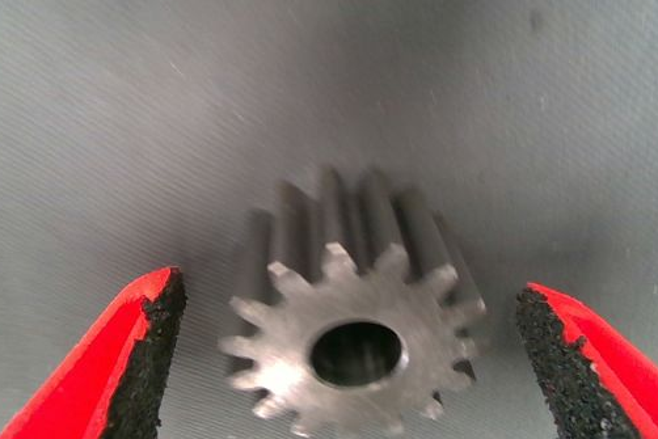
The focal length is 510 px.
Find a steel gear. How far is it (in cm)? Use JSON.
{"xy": [358, 345], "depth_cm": 8.6}
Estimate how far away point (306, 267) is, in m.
0.074
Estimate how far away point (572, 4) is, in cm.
7.6
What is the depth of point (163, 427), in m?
0.121
